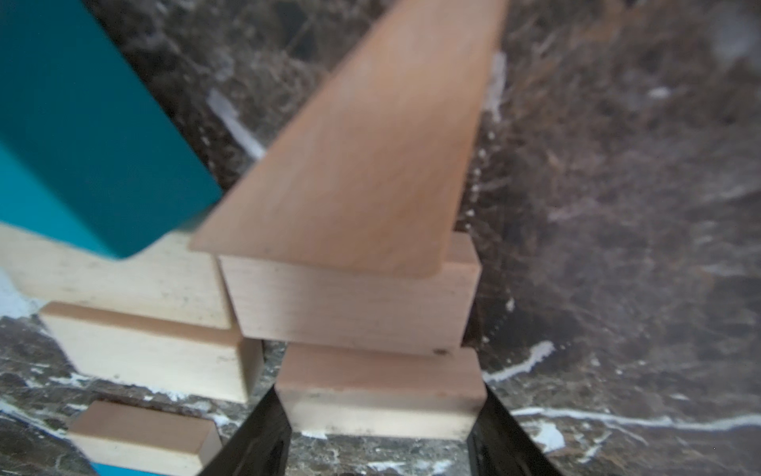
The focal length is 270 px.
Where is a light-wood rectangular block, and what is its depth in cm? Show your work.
Pixel: (371, 371)
Opposite edges: (274, 388), (486, 395)
Size in the image = sqrt((486 - 274)**2 + (395 - 388)**2) = 212 px
Actual size ~ 6.1 cm
Depth = focal length * actual size / size in the image = 270 * 6.1 / 212 = 7.8 cm
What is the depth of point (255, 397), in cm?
11.6
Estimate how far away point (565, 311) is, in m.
0.079
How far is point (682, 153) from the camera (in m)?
0.056
